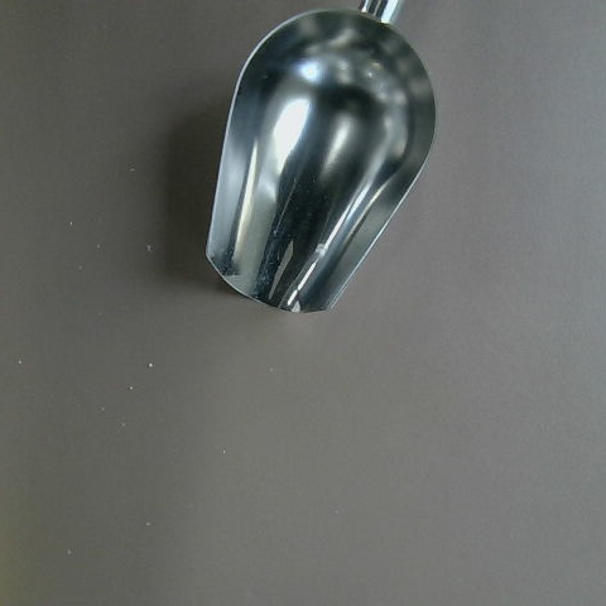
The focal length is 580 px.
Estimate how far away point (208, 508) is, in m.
0.321
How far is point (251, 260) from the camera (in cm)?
30.4
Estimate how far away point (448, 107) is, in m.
0.322
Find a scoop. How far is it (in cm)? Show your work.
Position in the image: (322, 159)
Opposite edges: (224, 136), (420, 168)
Size in the image = √((420 − 224)² + (168 − 136)²) = 199 px
Physical size ≈ 9.7 cm
Depth = focal length × physical size ÷ size in the image = 580 × 9.7 ÷ 199 = 28.3 cm
